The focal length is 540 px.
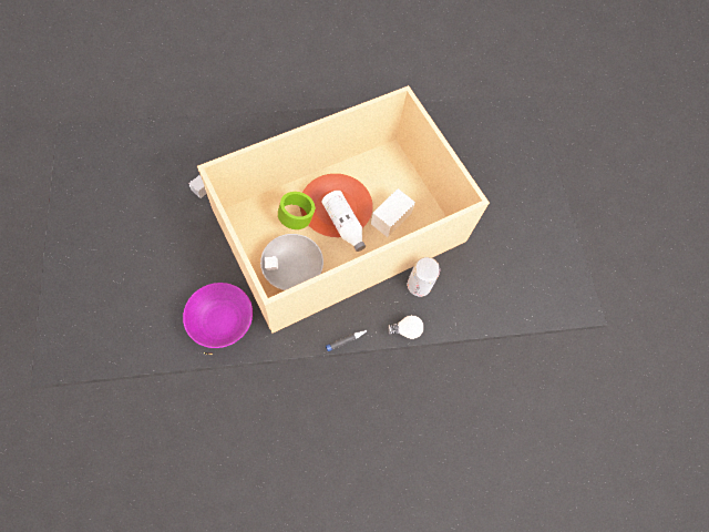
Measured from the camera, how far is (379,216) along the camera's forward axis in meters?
1.476

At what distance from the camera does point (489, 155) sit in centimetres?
166.4

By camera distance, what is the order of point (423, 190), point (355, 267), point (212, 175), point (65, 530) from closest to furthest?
point (355, 267), point (212, 175), point (423, 190), point (65, 530)

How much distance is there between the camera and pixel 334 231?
4.956 feet

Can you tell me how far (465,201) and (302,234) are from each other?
0.452 m

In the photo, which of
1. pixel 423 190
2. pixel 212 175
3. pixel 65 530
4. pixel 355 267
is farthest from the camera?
pixel 65 530

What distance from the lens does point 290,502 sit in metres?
2.042

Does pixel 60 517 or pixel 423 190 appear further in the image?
pixel 60 517

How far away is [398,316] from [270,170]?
0.523 m

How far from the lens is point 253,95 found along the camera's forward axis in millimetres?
2771

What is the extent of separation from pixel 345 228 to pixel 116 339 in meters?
0.643

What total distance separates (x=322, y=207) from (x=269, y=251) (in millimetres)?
206

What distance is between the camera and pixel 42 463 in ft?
6.681

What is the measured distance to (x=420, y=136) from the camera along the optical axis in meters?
1.504

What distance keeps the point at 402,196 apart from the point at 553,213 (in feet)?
1.518

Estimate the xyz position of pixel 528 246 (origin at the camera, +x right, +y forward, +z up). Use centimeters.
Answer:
(49.8, 155.0, 5.5)

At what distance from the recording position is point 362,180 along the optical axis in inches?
62.83

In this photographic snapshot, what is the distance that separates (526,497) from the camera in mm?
2106

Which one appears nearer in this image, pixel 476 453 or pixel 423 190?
pixel 423 190

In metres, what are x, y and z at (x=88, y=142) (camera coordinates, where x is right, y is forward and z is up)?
(-0.778, 1.586, 0.361)

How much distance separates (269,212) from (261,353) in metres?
0.403

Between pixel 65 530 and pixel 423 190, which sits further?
pixel 65 530

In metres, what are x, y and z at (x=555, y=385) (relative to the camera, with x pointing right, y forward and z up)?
(0.846, 2.288, -0.501)
